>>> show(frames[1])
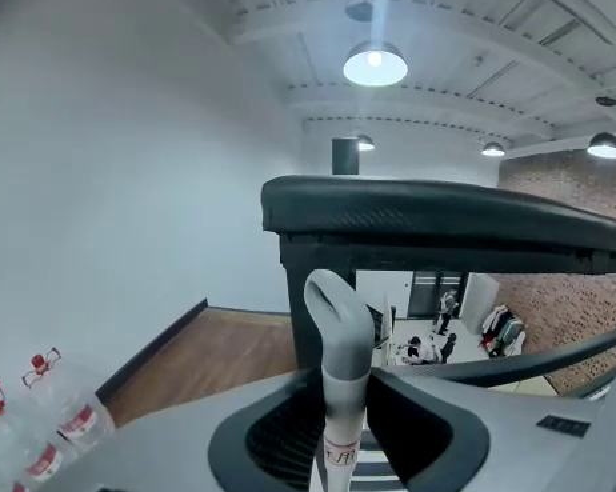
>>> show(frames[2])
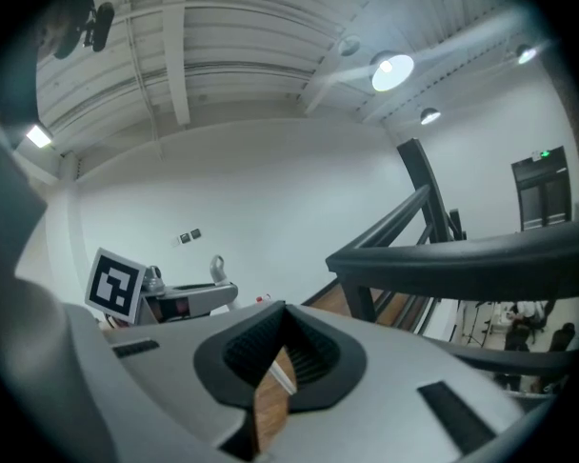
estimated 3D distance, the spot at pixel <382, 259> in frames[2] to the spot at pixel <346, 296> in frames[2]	0.18 m
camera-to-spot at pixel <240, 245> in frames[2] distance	1.57 m
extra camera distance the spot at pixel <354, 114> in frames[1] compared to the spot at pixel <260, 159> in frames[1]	1.65 m
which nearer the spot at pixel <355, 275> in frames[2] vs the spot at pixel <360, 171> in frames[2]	the spot at pixel <355, 275> in frames[2]
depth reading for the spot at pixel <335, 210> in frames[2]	2.19 m
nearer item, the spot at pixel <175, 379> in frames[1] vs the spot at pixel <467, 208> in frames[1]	the spot at pixel <467, 208> in frames[1]
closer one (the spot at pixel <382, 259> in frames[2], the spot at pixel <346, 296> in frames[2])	the spot at pixel <382, 259> in frames[2]
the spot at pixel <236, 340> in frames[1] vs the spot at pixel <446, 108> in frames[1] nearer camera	the spot at pixel <236, 340> in frames[1]
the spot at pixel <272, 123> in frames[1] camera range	3.23 m
